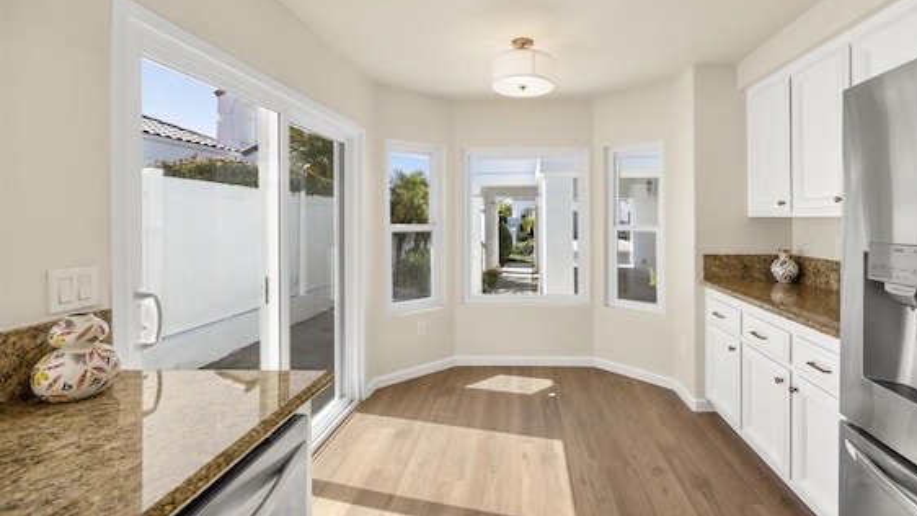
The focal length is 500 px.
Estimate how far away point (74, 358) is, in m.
1.157
